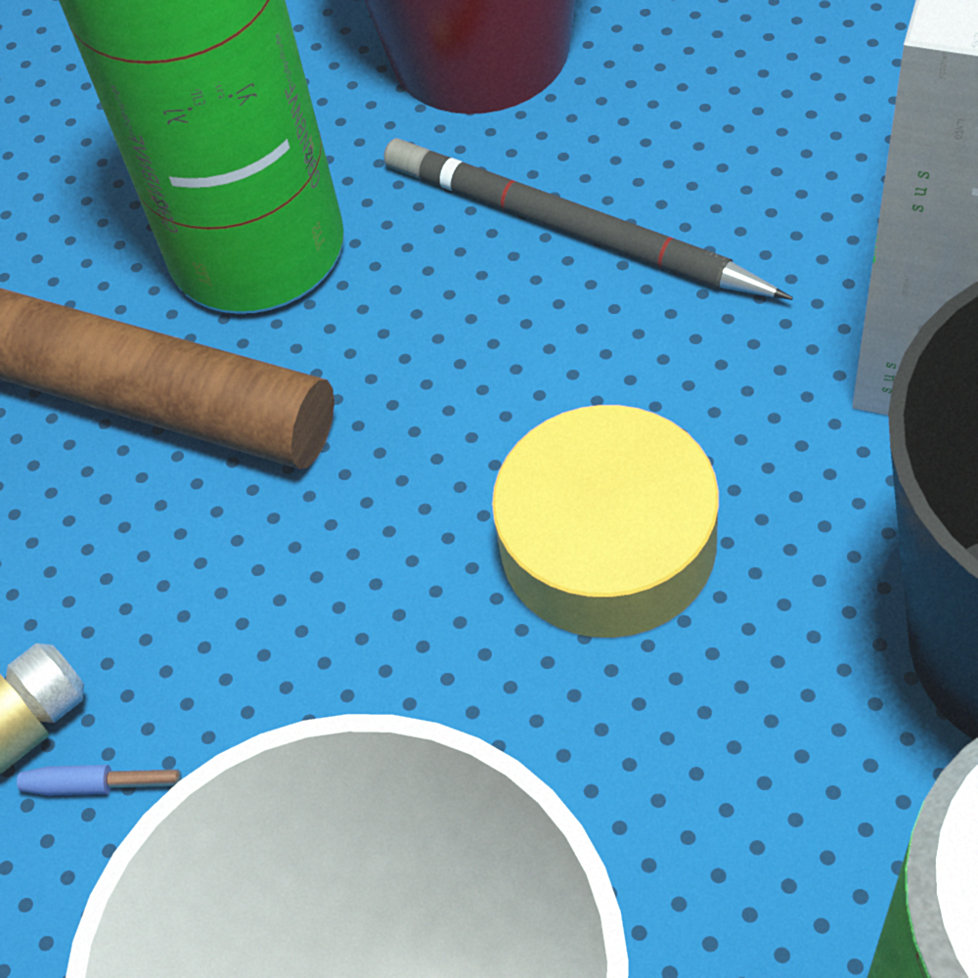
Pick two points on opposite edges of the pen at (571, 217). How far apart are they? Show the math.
Physical size ≈ 13.1 cm
Edge pixels: (385, 150), (793, 298)
Size in pixels = √((793 − 385)² + (298 − 150)²) = 434 px
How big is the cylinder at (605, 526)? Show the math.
Physical size ≈ 5.9 cm
Edge pixels: (605, 405), (605, 637)
Size in pixels = 637 − 405 = 232 px
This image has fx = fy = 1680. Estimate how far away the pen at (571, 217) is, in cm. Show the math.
Distance from the camera = focal length × physical size ÷ size in pixels = 1680 × 13.1 ÷ 434 = 50.7 cm
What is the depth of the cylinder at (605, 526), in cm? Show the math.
Distance from the camera = focal length × physical size ÷ size in pixels = 1680 × 5.9 ÷ 232 = 42.7 cm
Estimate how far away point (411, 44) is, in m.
0.496
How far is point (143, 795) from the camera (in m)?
0.408
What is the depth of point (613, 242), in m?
0.478
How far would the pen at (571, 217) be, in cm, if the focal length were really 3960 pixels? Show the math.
Distance from the camera = focal length × physical size ÷ size in pixels = 3960 × 13.1 ÷ 434 = 119.5 cm
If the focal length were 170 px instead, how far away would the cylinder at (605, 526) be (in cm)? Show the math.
Distance from the camera = focal length × physical size ÷ size in pixels = 170 × 5.9 ÷ 232 = 4.3 cm
